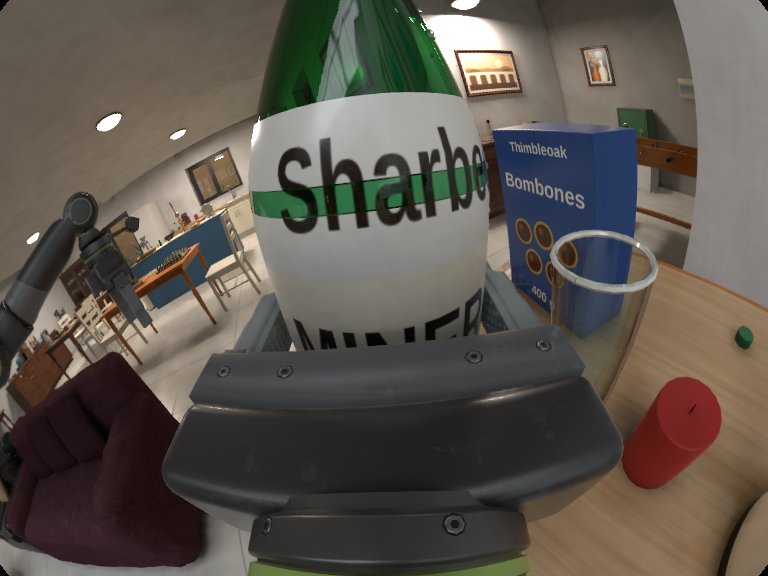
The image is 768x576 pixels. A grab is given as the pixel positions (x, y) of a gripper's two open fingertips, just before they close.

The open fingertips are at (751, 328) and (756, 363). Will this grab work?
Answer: No

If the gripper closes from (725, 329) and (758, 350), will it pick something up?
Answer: Yes

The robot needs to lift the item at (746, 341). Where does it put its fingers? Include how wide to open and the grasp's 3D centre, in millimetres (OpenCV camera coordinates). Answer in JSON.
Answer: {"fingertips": [[730, 330], [754, 350]], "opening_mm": 53, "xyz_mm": [492, 72, 154]}

